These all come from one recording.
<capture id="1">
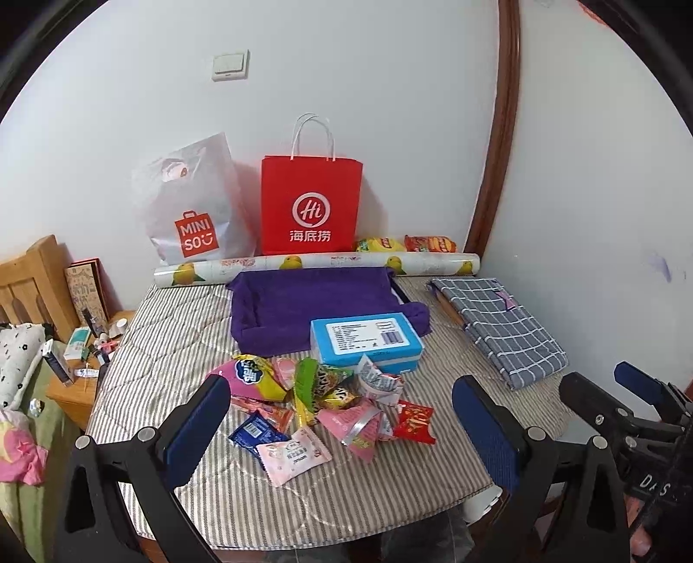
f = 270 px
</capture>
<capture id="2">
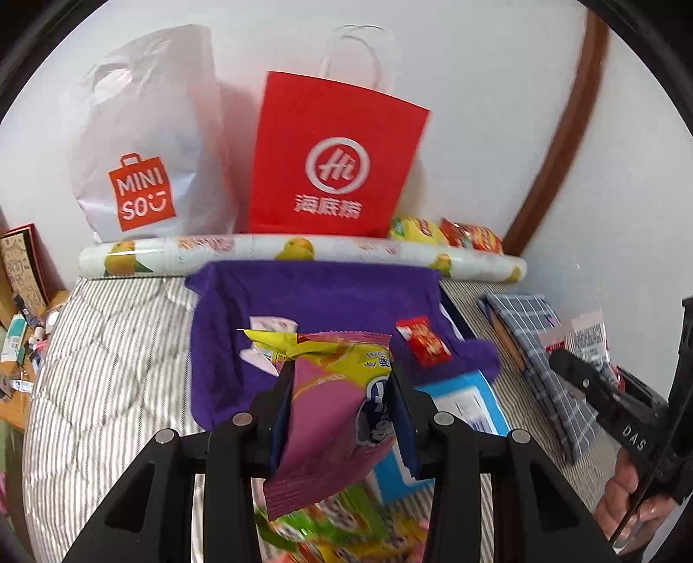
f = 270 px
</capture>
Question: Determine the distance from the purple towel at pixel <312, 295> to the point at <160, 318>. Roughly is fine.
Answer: 201 mm

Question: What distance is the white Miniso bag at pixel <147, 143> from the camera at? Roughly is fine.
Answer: 201 mm

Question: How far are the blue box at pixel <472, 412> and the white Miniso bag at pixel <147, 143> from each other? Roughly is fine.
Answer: 443 mm

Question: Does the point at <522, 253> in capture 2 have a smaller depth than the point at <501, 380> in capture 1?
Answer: nope

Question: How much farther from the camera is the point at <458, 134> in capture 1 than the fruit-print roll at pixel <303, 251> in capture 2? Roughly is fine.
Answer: 290 mm

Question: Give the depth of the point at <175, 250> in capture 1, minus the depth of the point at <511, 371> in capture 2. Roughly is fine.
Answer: 164 mm

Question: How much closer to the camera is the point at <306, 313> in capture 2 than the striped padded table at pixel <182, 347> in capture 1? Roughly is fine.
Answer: 65 mm

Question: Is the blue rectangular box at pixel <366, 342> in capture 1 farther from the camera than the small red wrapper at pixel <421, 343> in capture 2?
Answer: yep

